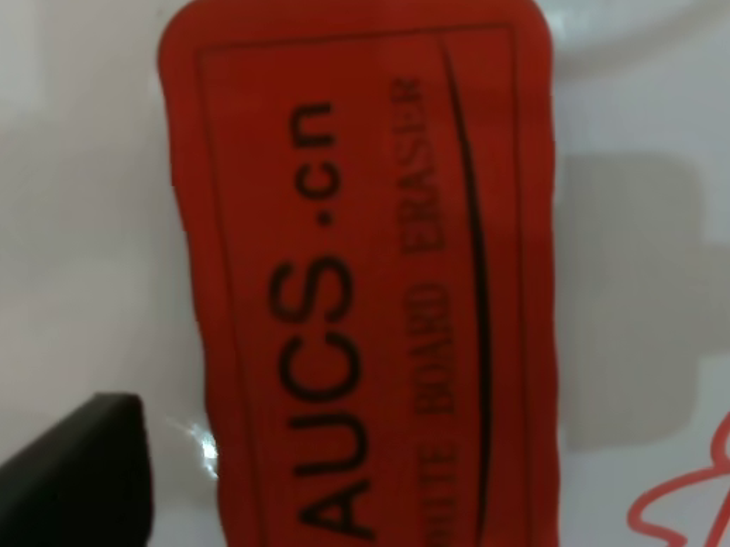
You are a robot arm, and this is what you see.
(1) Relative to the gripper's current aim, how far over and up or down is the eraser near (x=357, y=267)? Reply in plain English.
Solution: The sideways and vertical offset from the gripper's axis to the eraser near (x=357, y=267) is 1.2 centimetres to the left and 1.9 centimetres up.
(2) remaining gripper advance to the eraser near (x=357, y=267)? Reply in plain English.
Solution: The remaining forward travel before the fingers are even with the eraser near (x=357, y=267) is 1.1 centimetres.
